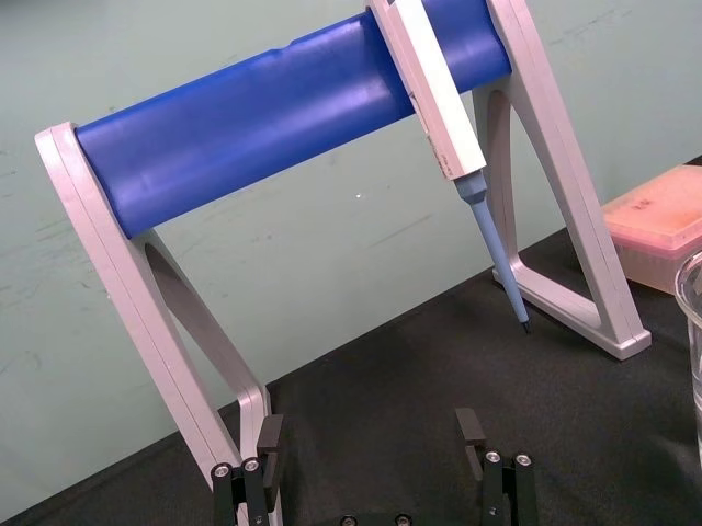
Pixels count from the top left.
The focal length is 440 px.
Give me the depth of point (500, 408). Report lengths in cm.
28.7 centimetres
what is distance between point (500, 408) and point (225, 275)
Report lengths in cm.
49.7 centimetres
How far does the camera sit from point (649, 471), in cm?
21.4 centimetres
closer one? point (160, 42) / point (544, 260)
Point (544, 260)
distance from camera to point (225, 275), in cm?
67.7 centimetres
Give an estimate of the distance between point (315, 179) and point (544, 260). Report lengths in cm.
37.0 centimetres
